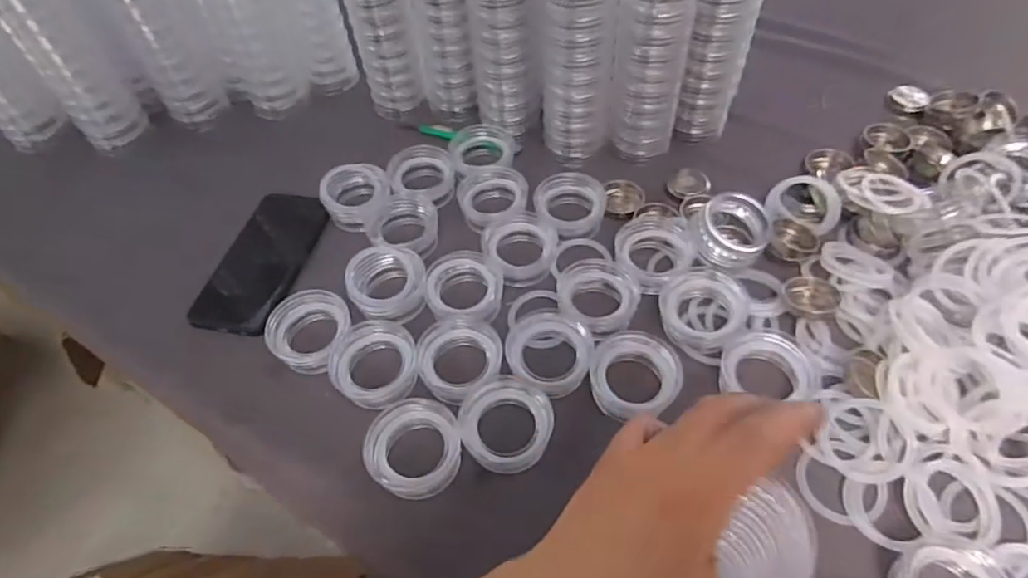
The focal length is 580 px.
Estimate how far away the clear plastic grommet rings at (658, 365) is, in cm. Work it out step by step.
Edges: (589, 375), (683, 375)
Actual span ~ 7.2 cm
Apparent span = 683 - 589 = 94 px
Depth = focal length * actual span / apparent span = 580 * 7.2 / 94 = 44.4 cm
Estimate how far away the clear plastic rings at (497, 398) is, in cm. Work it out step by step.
Edges: (504, 375), (504, 474)
Actual span ~ 7.5 cm
Apparent span = 474 - 375 = 99 px
Depth = focal length * actual span / apparent span = 580 * 7.5 / 99 = 43.9 cm
